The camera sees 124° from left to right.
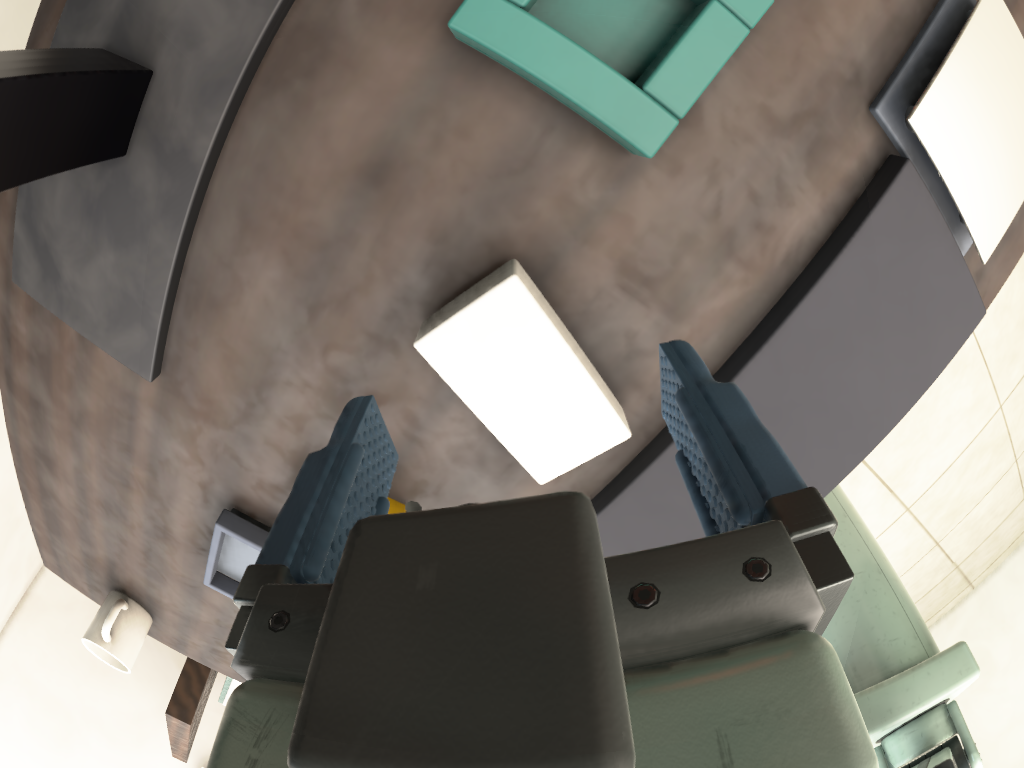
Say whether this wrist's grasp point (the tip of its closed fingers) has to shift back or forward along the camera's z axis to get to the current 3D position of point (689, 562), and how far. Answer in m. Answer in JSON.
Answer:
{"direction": "back", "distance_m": 0.093}

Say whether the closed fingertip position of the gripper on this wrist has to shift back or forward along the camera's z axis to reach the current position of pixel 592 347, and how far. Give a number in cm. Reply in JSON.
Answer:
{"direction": "forward", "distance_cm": 9.4}

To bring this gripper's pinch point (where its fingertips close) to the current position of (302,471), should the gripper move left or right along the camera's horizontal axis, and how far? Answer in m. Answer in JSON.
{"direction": "left", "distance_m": 0.062}

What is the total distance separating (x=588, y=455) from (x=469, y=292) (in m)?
0.11

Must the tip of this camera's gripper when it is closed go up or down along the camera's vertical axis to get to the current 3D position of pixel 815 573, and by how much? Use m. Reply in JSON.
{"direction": "down", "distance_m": 0.026}

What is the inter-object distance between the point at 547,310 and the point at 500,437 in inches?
2.82

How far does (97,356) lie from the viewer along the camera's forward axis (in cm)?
25.1

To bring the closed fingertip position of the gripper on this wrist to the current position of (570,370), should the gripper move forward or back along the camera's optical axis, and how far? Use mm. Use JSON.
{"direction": "forward", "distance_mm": 69}

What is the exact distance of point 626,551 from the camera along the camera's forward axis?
31.3 centimetres

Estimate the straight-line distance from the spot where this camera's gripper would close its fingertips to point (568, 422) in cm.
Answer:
9.0

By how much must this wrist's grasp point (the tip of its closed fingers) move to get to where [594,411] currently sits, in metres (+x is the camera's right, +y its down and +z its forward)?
(0.039, 0.007, 0.082)

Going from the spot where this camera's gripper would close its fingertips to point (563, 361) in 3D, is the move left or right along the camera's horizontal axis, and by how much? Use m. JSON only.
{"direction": "right", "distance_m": 0.022}

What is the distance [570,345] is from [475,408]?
0.06 m

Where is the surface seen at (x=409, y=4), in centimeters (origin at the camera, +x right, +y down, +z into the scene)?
(-4.6, -17.0, 16.2)

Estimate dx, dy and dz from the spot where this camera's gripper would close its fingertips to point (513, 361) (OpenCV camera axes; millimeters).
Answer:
(-2, -17, 67)

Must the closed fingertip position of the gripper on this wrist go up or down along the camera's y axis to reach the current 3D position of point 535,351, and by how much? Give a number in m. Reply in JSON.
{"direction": "up", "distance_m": 0.022}

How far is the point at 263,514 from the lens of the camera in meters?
0.32

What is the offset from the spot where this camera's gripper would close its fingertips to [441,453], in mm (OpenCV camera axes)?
(-46, 36, 131)

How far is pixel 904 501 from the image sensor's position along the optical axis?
1.41 meters

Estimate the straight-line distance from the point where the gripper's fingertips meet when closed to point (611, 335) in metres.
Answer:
0.11
